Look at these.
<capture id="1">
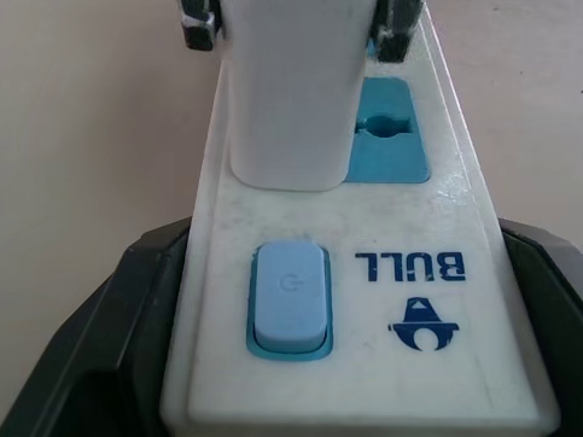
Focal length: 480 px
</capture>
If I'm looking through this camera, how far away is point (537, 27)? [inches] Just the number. 8
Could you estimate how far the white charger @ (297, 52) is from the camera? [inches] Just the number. 3
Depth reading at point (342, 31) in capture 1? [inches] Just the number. 3
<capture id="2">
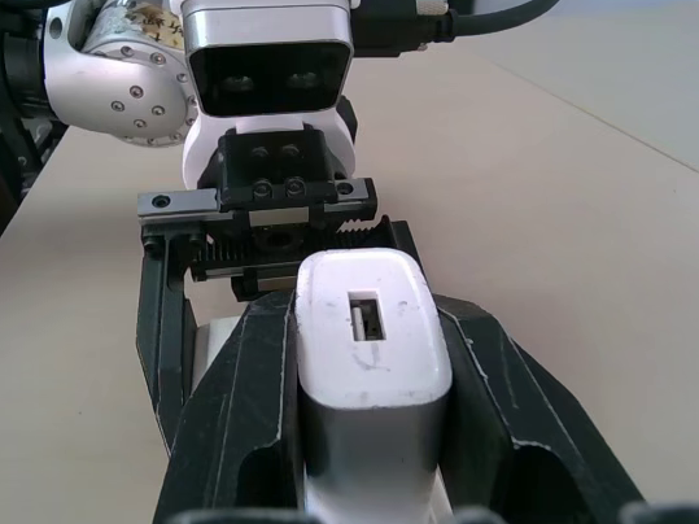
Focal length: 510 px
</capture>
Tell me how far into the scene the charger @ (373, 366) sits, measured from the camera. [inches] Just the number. 3
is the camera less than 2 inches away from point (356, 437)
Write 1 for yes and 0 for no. 0
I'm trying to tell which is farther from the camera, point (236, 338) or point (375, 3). point (375, 3)
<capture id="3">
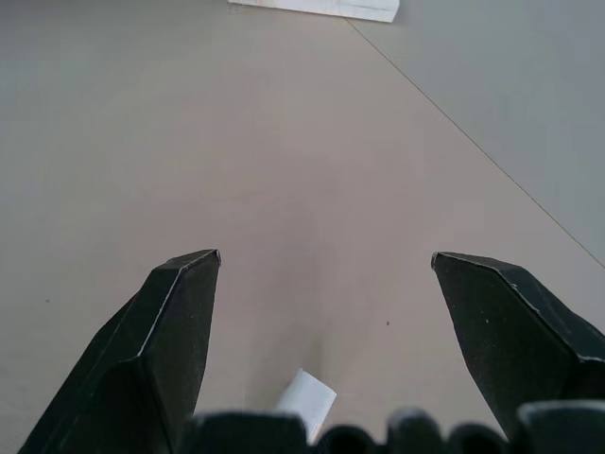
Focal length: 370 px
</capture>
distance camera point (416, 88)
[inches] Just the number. 15
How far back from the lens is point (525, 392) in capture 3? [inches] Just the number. 3
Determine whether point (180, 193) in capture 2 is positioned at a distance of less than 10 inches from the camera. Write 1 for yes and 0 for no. 1
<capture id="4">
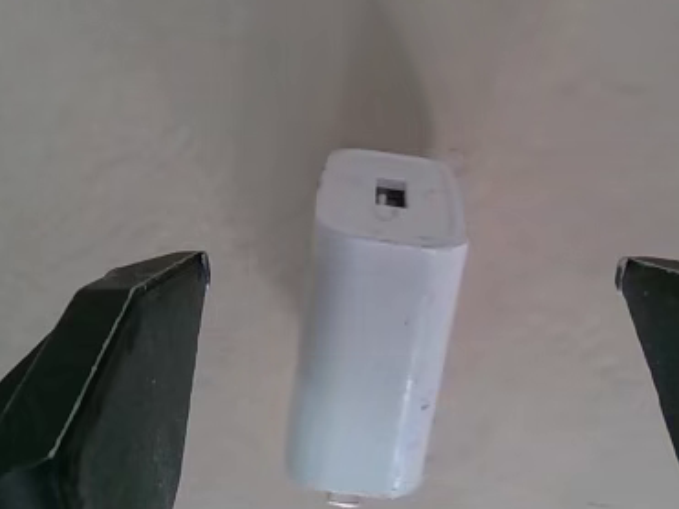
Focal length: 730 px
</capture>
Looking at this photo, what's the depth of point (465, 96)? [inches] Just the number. 5
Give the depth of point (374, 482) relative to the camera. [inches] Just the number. 5
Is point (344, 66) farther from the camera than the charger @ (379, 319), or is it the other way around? point (344, 66)
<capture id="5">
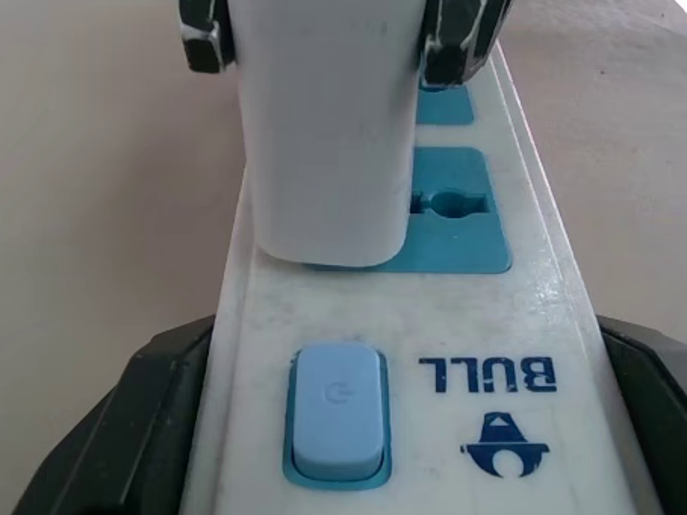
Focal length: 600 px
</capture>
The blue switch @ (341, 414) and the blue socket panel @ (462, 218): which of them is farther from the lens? blue socket panel
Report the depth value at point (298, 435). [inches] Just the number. 3
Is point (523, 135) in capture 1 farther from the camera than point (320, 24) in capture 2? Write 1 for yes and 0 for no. 1
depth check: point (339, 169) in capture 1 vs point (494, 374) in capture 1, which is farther point (339, 169) in capture 1
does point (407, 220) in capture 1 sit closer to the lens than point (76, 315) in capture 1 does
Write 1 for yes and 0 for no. 0
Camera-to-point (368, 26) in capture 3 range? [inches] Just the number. 16
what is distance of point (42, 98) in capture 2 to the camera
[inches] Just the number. 9
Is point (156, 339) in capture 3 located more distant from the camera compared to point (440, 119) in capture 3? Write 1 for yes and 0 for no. 0
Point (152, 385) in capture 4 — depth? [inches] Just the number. 3
